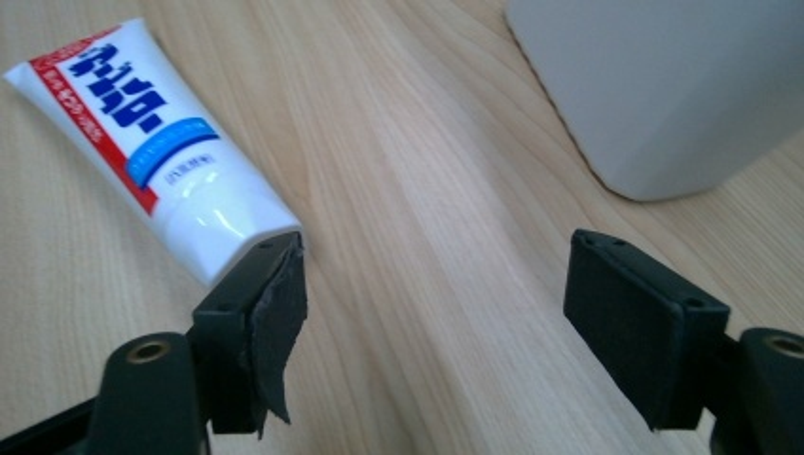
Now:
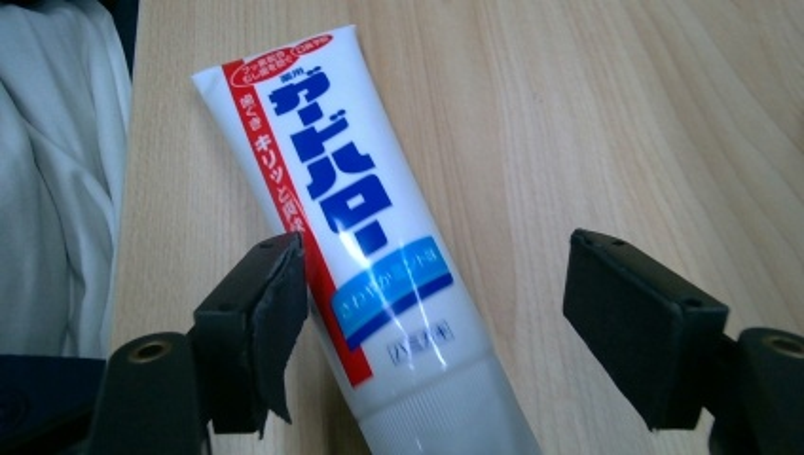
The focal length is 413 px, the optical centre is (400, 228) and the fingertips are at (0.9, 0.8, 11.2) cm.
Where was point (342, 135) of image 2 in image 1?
[128, 76]
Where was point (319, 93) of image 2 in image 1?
[110, 57]
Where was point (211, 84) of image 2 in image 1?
[21, 75]
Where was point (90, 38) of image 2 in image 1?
out of view
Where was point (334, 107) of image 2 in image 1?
[121, 61]
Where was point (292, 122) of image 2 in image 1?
[89, 78]
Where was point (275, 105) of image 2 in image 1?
[75, 72]
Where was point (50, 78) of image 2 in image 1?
out of view
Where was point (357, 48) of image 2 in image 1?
[145, 30]
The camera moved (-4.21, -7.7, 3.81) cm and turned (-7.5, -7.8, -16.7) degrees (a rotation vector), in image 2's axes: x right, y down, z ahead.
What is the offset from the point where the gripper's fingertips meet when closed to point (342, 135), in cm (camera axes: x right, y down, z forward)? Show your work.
In image 1: (128, 76)
Lens distortion: small
With the camera's turn undone = (128, 76) rotated by (7.5, 7.8, 16.7) degrees = (247, -40)
Parallax in y = -40 - 135 = -175 px
Pixels from centre = -40 - 228 = -268 px
Depth = (focal length * move down - pixels from centre * move ahead) / parallax = (413 * (-7.7) - (-268) * 3.81) / (-175) = (-3180.1 - (-1021.08)) / (-175) = -2159.02 / (-175) = 12.3 cm
Right of the camera = (x - centre x) * depth / focal length = (342 - 400) * 12.3 / 413 = -1.7 cm
Down from the camera = (y - centre y) * depth / focal length = (135 - 228) * 12.3 / 413 = -2.8 cm
From the fingertips = (right, down, depth) - fingertips = (-1.7, -2.8, 12.3) - (0.9, 0.8, 11.2) = (-2.6, -3.6, 1.1) cm
If I closed now, would that point be between the fingertips? no
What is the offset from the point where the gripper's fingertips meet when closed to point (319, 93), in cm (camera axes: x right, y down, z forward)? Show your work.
In image 1: (110, 57)
Lens distortion: small
With the camera's turn undone = (110, 57) rotated by (7.5, 7.8, 16.7) degrees = (235, -64)
Parallax in y = -64 - 93 = -157 px
Pixels from centre = -64 - 228 = -292 px
Depth = (focal length * move down - pixels from centre * move ahead) / parallax = (413 * (-7.7) - (-292) * 3.81) / (-157) = (-3180.1 - (-1112.52)) / (-157) = -2067.58 / (-157) = 13.2 cm
Right of the camera = (x - centre x) * depth / focal length = (319 - 400) * 13.2 / 413 = -2.6 cm
Down from the camera = (y - centre y) * depth / focal length = (93 - 228) * 13.2 / 413 = -4.3 cm
From the fingertips = (right, down, depth) - fingertips = (-2.6, -4.3, 13.2) - (0.9, 0.8, 11.2) = (-3.5, -5.1, 2.0) cm
If I closed now, would that point be between the fingertips? no
